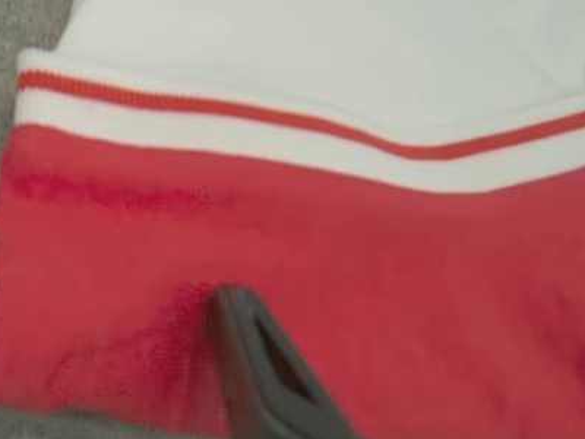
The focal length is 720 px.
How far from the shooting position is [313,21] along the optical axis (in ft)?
0.543

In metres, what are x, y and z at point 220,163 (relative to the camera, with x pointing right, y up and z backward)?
(-0.013, 0.010, -0.130)

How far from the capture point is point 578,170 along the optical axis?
19.3 centimetres

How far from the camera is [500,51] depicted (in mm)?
198

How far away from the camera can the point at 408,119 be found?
0.170m

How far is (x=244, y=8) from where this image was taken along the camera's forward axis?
0.509ft

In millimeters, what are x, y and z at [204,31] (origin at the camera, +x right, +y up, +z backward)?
(-17, 38, -147)

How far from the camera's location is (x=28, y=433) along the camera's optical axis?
0.106m

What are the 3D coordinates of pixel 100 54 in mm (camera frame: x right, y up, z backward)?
(-34, 31, -131)

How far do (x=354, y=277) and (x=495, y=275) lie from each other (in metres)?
0.033

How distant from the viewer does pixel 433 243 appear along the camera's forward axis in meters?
0.153

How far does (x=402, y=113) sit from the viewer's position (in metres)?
0.170

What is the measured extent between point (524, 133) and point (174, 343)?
0.107m

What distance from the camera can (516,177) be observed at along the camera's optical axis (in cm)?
18.0

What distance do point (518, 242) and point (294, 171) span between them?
0.178 ft
